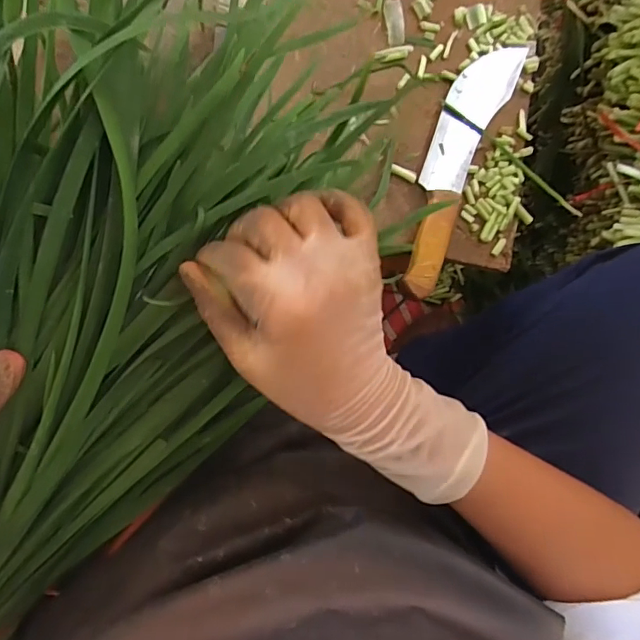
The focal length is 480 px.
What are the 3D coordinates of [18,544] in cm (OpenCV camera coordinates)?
(-15.8, 11.7, 24.8)

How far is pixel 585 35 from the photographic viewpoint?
0.67 meters

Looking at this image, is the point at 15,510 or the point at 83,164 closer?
the point at 83,164

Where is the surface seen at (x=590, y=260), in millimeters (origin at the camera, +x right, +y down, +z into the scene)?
(258, -56, 452)

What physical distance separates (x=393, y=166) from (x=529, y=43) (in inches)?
8.23

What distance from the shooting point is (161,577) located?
0.850 ft

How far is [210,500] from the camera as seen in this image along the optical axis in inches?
11.70

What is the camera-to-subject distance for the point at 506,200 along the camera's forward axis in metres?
0.51

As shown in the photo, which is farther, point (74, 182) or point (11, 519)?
point (11, 519)

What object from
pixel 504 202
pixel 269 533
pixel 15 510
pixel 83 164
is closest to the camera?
pixel 83 164

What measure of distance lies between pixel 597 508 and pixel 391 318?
0.55 meters

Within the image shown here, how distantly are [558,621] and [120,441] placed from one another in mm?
252

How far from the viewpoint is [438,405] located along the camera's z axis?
0.27 m

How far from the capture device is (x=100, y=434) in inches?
9.86

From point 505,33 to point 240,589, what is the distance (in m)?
0.58

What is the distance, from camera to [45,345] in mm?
235

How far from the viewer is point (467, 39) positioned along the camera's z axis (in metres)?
0.52

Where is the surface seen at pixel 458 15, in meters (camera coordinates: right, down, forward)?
(0.150, -0.330, 0.516)

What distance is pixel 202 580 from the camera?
258mm

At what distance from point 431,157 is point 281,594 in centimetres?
42.0

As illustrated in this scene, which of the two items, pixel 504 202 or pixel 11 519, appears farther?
pixel 504 202

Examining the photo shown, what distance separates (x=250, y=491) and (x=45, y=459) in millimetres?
119

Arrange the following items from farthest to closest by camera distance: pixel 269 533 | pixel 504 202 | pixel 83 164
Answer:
pixel 504 202 → pixel 269 533 → pixel 83 164
